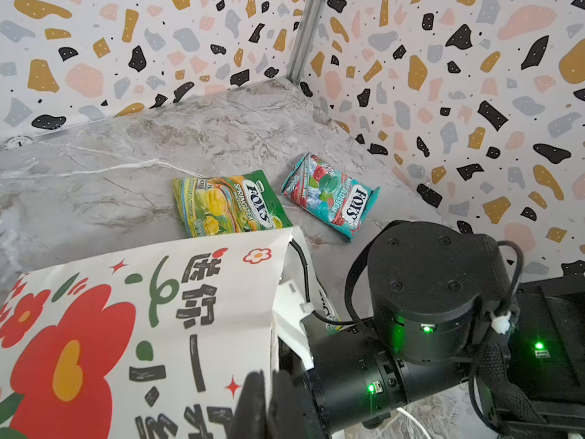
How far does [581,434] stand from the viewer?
0.194 metres

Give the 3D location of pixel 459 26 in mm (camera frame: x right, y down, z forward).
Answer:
(294, -322, 597)

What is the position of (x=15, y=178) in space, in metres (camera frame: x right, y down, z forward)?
(-0.396, -0.054, 0.445)

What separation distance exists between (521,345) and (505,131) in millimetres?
514

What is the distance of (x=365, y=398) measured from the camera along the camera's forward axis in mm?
221

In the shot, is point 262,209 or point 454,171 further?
point 454,171

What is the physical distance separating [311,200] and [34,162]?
427 mm

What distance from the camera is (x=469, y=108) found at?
2.089 ft

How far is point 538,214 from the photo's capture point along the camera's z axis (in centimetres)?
62.7

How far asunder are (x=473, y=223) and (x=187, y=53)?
0.661 meters

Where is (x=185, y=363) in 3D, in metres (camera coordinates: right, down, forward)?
(-0.052, 0.064, 0.159)

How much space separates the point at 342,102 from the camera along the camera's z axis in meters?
0.815

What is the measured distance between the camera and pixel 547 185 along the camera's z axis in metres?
0.603

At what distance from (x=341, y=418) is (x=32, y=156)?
539mm

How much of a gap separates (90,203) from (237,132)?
29.4 centimetres

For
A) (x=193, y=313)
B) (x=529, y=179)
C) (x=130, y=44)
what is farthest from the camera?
(x=529, y=179)

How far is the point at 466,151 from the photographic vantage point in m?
0.669

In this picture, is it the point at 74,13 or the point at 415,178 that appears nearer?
the point at 74,13

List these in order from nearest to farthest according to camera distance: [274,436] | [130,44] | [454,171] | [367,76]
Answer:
1. [274,436]
2. [130,44]
3. [454,171]
4. [367,76]

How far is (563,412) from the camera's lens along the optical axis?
19.2 cm

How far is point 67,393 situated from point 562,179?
721 millimetres

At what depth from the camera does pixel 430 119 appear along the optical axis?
2.269 feet
